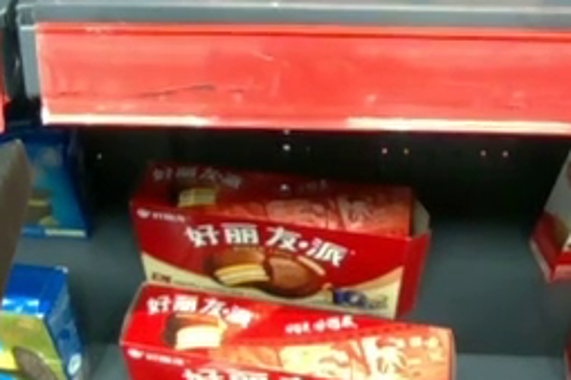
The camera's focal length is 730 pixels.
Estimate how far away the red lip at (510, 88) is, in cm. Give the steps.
Real size: about 4.1 cm
Edge pixels: (510, 133), (512, 32)
Size in the image = sqrt((512 - 510)^2 + (133 - 32)^2) = 101 px
Distance = focal length * real size / size in the image = 730 * 4.1 / 101 = 29.6 cm
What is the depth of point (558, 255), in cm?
63.4
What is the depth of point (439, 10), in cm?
27.4
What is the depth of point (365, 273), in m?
0.570
